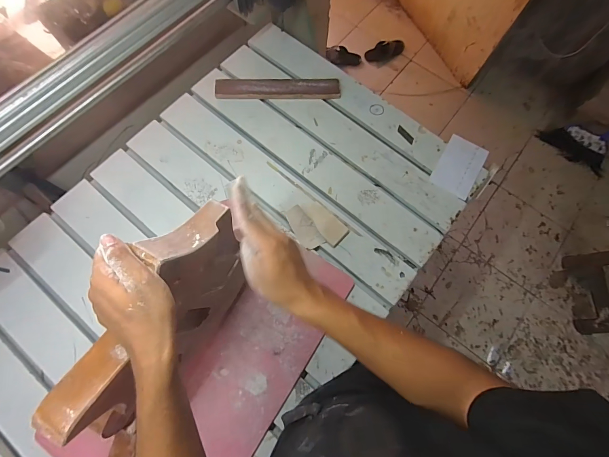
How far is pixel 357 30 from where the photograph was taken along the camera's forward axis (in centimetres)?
185.3

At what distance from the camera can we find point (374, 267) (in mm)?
652

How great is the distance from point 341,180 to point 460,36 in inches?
57.09

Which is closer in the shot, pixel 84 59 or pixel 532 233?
pixel 84 59

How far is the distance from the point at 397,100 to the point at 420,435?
178.2 cm

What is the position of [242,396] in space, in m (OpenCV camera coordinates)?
(-0.112, 0.304, 0.563)

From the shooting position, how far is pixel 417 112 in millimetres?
1737

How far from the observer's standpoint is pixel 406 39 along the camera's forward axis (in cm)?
181.7

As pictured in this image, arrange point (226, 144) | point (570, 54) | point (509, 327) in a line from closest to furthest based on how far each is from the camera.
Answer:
point (226, 144) → point (509, 327) → point (570, 54)

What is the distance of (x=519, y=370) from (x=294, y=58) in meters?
1.505

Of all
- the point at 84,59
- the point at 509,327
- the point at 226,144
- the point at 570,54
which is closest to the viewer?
the point at 84,59

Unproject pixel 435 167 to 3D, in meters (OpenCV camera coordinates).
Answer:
(0.309, -0.143, 0.732)

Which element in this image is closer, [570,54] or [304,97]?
[304,97]

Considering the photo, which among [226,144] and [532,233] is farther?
[532,233]

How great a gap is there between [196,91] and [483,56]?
4.902 feet

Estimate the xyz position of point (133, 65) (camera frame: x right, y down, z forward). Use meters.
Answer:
(-0.343, -0.328, 0.626)

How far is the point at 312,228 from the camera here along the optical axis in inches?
26.02

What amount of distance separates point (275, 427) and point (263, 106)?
2.247ft

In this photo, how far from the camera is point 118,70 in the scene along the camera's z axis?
0.607m

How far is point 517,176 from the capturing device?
160.0 centimetres

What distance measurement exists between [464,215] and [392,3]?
53.13 inches

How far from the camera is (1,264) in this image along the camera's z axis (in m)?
0.607

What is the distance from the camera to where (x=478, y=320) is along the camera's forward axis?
1392 mm
